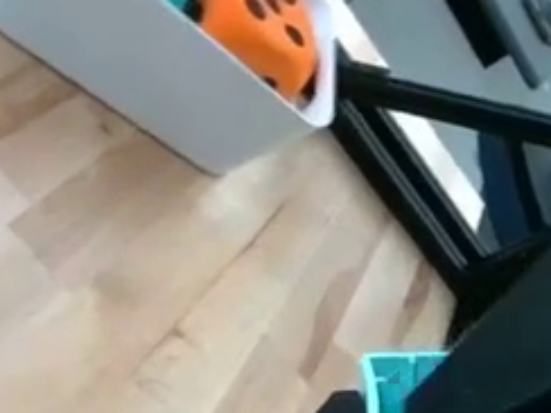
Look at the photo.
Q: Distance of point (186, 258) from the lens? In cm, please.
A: 42.4 centimetres
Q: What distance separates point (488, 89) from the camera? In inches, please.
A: 38.6 inches
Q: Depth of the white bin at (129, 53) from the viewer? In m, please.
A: 0.402 metres
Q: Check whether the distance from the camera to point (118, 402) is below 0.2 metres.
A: Nope
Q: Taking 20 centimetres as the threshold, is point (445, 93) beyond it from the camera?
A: Yep
